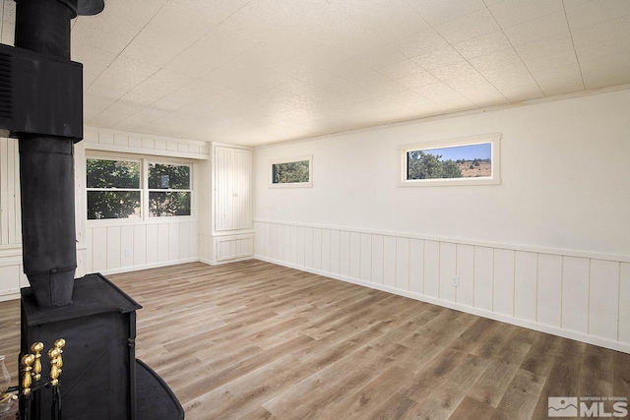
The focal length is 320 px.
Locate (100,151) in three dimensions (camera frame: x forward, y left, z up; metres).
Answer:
(5.47, 3.65, 0.99)

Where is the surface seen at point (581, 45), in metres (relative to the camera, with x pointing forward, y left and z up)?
(2.18, -1.81, 1.12)

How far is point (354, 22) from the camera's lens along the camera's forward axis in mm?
1904

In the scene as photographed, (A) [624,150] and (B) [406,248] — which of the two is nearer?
(A) [624,150]

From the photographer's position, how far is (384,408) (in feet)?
6.96

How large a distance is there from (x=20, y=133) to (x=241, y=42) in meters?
1.36

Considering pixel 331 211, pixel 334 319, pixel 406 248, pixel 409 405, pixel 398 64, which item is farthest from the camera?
pixel 331 211

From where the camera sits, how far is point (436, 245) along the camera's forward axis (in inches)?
165

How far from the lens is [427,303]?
423 cm

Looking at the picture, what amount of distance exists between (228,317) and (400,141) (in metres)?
3.23

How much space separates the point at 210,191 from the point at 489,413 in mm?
5607

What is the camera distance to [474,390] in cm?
233

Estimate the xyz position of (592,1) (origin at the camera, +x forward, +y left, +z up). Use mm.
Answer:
(1685, -1454, 1095)

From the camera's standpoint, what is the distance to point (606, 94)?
3023mm

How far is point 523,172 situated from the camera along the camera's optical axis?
138 inches

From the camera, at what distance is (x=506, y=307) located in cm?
362

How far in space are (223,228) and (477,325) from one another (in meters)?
4.77

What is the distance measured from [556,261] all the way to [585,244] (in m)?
0.29

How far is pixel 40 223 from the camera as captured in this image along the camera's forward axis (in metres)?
1.47

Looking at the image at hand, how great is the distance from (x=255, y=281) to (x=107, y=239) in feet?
8.94

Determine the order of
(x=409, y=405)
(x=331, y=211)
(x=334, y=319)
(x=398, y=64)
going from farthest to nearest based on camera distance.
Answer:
1. (x=331, y=211)
2. (x=334, y=319)
3. (x=398, y=64)
4. (x=409, y=405)

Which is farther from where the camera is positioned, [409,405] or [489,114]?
[489,114]

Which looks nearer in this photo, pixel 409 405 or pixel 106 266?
pixel 409 405
